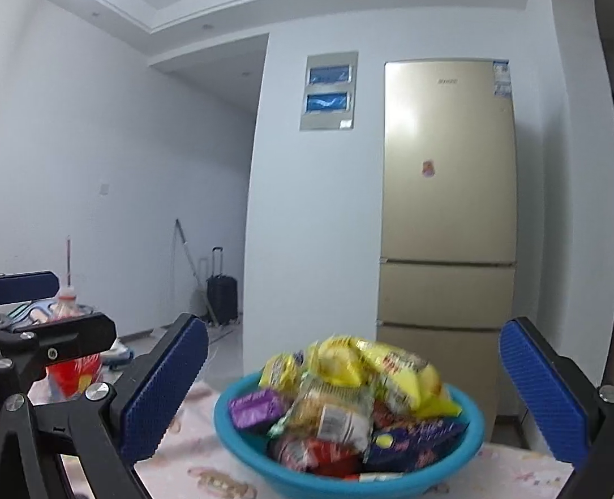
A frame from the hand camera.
Find the depth of point (157,459). I need it in meters.
=> 0.38 m
Find the depth of point (344,179). I need it in meters.
=> 1.89 m
Find the depth of point (173,283). I need it in meters.
=> 3.22 m
Find the depth of point (446,341). I need it in meters.
=> 1.21 m
Find the depth of point (350,492). I need it in meters.
=> 0.25 m
Find the depth of point (466,194). I need it in meters.
=> 1.17 m
how far is it point (434,128) to point (446,341)
I need it in meters.
=> 0.82 m
Looking at this photo, what's the depth of point (434,128) in meters?
=> 1.21 m
